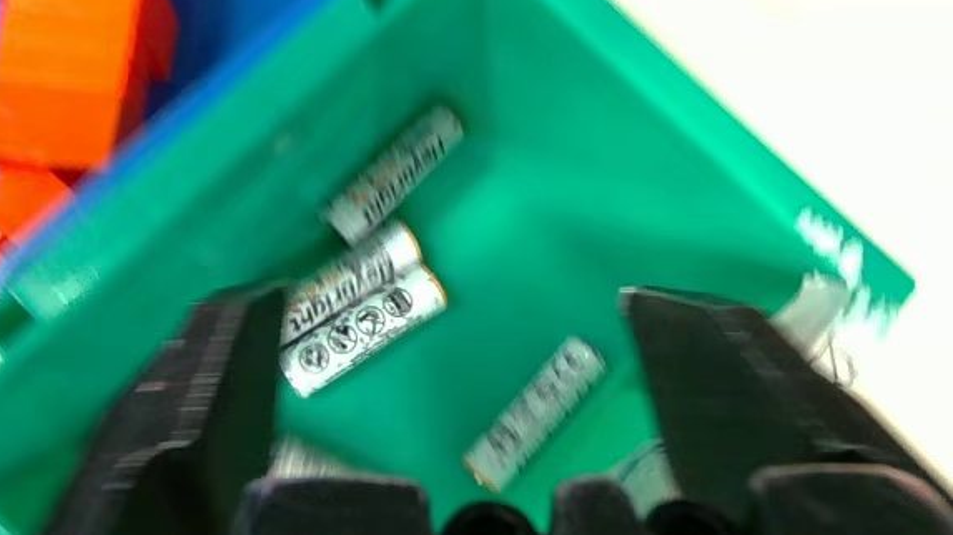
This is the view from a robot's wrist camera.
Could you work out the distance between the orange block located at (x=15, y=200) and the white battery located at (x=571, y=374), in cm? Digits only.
15.7
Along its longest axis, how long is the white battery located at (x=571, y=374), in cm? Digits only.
5.1
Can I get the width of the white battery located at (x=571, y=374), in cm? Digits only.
1.4
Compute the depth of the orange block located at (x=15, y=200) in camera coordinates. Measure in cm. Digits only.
16.2
